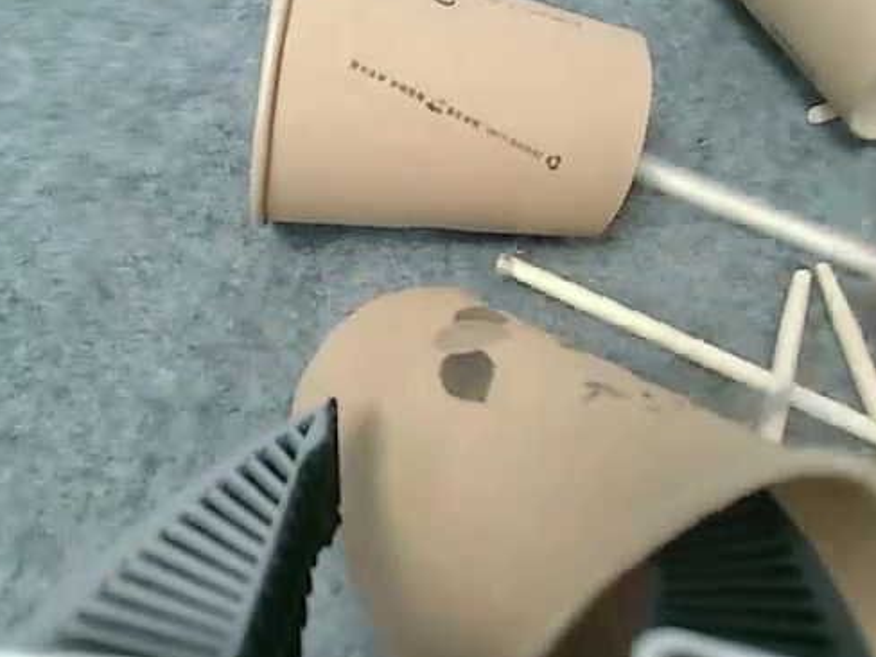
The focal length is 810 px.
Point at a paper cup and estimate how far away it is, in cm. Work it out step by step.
Pixel: (431, 101)
Edge pixels: (262, 68), (644, 120)
Size in the image = √((644 − 262)² + (120 − 68)²) = 386 px
Actual size ≈ 8.6 cm
Distance from the camera = focal length × actual size ÷ size in the image = 810 × 8.6 ÷ 386 = 18.0 cm
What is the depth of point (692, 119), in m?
0.25
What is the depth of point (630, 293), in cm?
21.8
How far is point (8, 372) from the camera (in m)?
0.20
